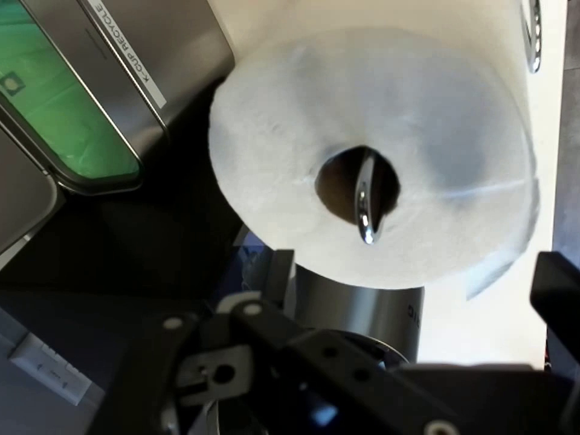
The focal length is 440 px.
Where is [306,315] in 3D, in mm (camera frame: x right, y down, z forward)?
(14, 81, 365)

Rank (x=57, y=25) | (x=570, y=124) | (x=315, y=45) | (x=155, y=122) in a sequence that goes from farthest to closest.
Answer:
1. (x=570, y=124)
2. (x=155, y=122)
3. (x=57, y=25)
4. (x=315, y=45)

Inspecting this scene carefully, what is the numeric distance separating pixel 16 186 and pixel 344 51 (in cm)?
39.6

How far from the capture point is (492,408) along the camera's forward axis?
8.1 centimetres

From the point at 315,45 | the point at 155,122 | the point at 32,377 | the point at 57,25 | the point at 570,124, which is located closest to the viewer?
the point at 315,45

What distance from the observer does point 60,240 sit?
1.378 ft

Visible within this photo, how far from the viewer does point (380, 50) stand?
15.2cm

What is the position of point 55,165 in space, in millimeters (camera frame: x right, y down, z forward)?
(-230, -51, 461)

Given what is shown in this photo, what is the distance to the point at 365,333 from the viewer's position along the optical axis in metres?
0.349

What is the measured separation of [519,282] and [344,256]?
418mm

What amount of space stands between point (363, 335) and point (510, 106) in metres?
0.239

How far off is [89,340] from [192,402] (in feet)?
1.138

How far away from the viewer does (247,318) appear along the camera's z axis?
11.2 centimetres

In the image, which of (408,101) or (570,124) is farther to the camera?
(570,124)

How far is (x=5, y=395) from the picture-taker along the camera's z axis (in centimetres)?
54.8

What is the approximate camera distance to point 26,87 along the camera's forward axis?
437mm

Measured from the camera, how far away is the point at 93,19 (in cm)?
37.3

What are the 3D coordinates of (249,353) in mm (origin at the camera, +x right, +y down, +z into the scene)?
(-10, 34, 111)

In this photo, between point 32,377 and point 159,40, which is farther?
point 32,377

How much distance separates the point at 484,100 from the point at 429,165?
0.035m

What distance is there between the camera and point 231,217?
1.201 ft

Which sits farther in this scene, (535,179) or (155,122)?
(155,122)

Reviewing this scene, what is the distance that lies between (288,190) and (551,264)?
0.387 ft
